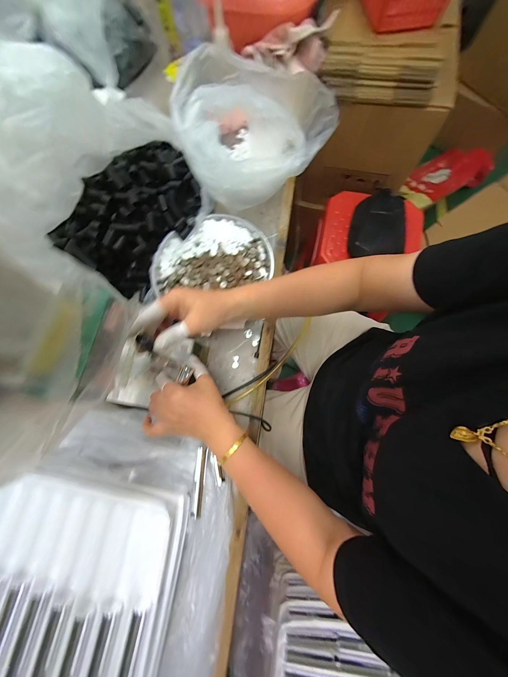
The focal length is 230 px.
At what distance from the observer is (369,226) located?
651 millimetres

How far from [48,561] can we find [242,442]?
0.302 metres

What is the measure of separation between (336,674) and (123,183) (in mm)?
958

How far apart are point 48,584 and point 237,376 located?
357mm

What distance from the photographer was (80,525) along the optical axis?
1.183 ft

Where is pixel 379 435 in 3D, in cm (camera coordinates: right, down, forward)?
(13.7, 10.6, 25.5)

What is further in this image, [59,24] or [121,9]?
[121,9]

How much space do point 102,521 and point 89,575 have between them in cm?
6.8

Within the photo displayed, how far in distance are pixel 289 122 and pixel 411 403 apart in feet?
1.783

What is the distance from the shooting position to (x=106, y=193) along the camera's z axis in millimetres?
445

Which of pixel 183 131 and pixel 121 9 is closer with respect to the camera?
pixel 183 131

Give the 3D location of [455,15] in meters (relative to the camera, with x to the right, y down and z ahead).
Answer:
(0.506, -0.812, 0.589)

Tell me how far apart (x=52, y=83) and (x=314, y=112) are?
40.2 centimetres

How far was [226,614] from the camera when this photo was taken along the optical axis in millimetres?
329

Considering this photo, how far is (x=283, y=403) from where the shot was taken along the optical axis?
524 millimetres

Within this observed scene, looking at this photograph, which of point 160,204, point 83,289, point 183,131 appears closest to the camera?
point 83,289

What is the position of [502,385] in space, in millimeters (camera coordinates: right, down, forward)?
(195, 37, 184)

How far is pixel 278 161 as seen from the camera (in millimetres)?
453

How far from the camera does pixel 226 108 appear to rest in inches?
17.87

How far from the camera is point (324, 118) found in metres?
0.432

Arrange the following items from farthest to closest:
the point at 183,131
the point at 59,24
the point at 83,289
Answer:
1. the point at 59,24
2. the point at 183,131
3. the point at 83,289

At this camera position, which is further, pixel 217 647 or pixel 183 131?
pixel 183 131

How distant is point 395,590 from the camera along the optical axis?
196 millimetres
